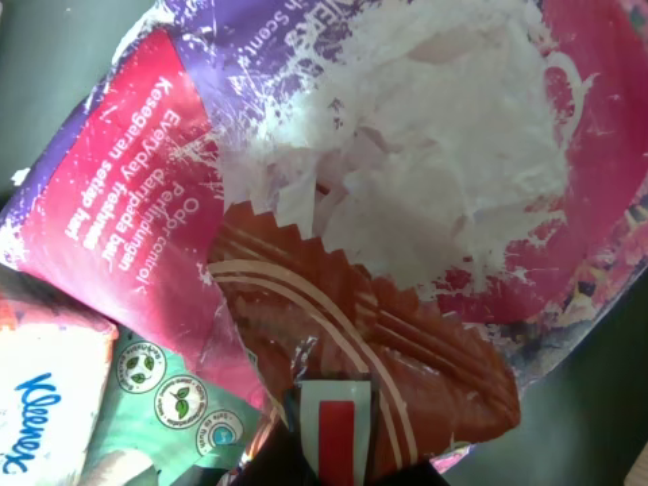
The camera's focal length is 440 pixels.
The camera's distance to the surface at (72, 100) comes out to 13.7 centimetres.
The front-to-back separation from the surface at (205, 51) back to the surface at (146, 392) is 3.7 centimetres.
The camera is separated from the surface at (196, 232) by 9.0 centimetres.
